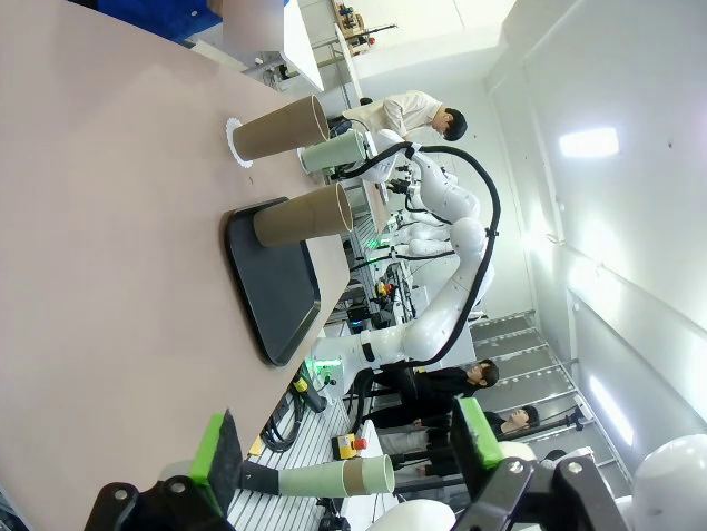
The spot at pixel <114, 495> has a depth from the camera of 0.084 m.
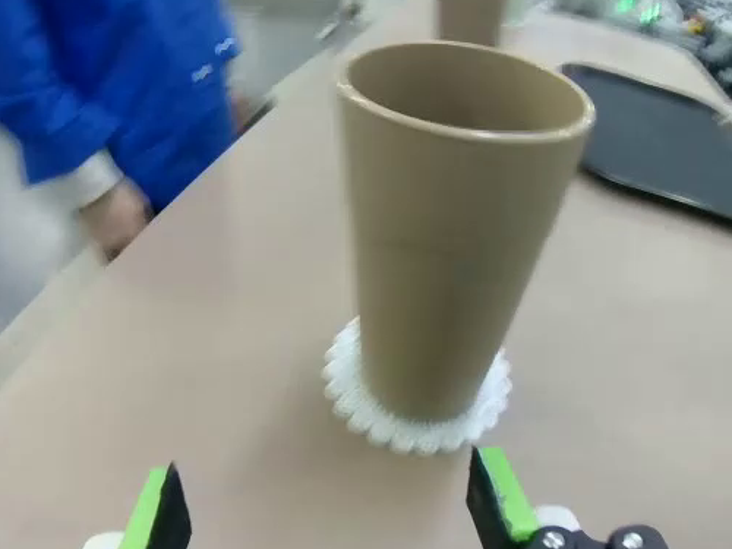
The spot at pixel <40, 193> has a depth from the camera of 1.987 m.
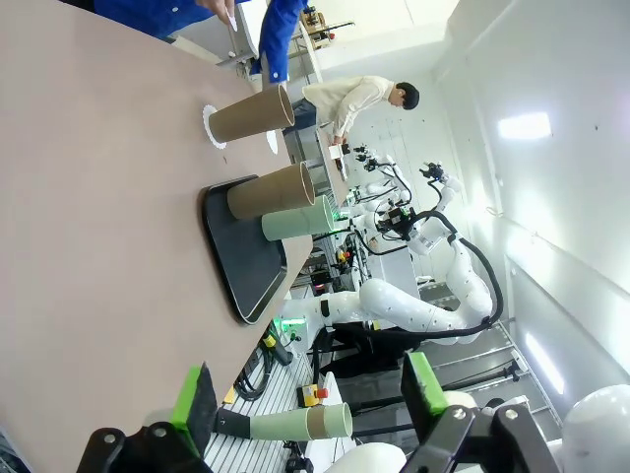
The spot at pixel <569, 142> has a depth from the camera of 2.312 m.
